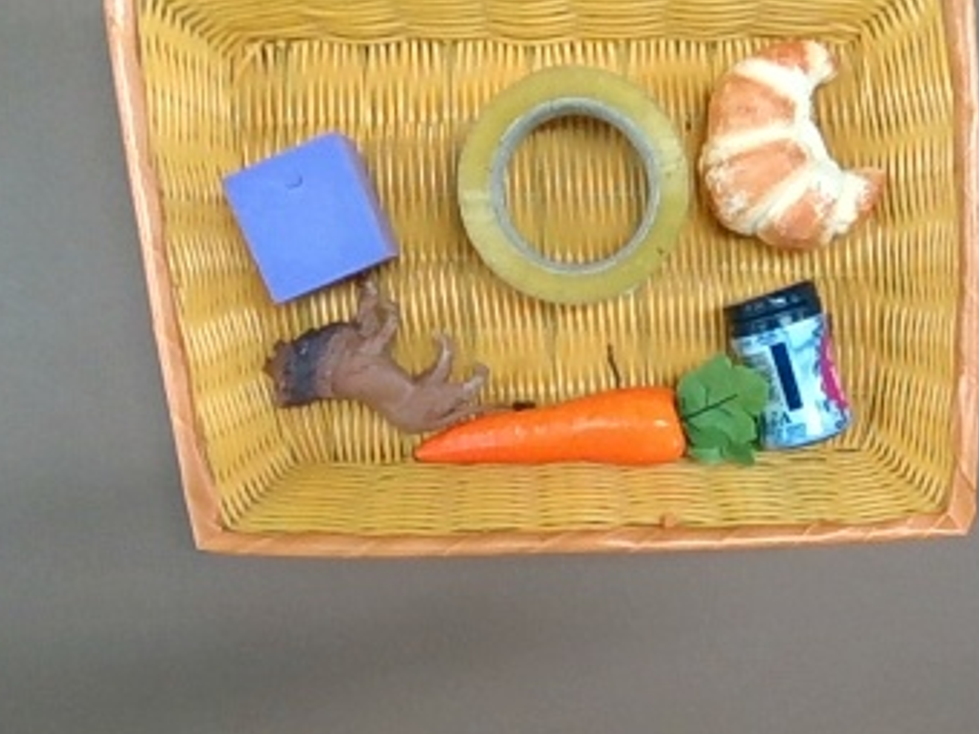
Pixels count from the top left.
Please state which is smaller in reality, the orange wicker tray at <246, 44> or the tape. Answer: the tape
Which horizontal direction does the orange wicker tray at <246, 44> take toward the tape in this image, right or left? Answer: right
